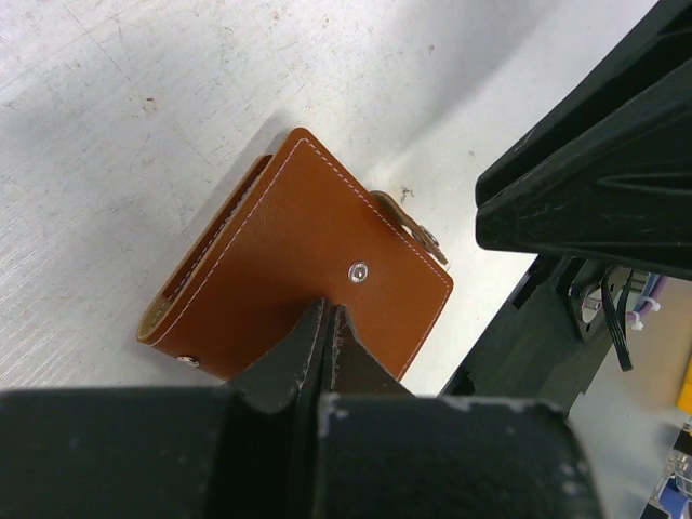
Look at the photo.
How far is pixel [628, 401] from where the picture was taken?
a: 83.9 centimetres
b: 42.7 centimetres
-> b
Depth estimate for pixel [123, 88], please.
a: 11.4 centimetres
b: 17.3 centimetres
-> a
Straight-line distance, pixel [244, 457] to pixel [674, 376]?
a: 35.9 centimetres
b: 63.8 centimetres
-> b
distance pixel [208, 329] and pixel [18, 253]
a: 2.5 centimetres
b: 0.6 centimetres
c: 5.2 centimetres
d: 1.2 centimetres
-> c
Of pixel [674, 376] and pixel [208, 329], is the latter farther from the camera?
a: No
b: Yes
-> a
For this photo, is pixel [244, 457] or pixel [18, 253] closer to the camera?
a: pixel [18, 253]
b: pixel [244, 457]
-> b
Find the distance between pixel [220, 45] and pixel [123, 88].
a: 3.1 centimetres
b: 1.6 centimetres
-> a
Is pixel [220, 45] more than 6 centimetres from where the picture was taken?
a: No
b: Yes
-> b
